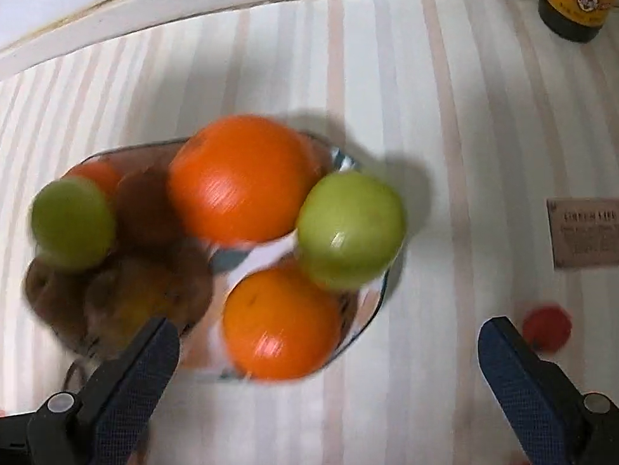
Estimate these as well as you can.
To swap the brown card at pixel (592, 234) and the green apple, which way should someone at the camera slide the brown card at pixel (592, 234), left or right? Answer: Left.
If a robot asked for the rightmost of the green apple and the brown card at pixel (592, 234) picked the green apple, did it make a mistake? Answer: Yes.
